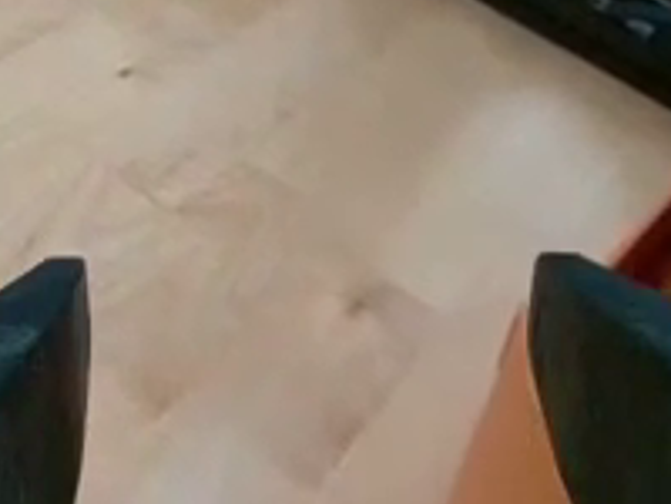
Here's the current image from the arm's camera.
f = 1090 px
1. depth of point (x=300, y=199)
Answer in mm. A rough figure will do. Return JSON.
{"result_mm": 397}
2. At what distance from the camera does point (x=199, y=290) appear in mm? A rough figure will do. Return JSON.
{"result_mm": 352}
3. Relative to the camera, is point (x=528, y=52) nearer than point (x=387, y=448)? Return JSON.
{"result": false}
4. I want the one farther from the camera, point (x=421, y=48) or point (x=639, y=381). Return JSON.
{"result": "point (x=421, y=48)"}
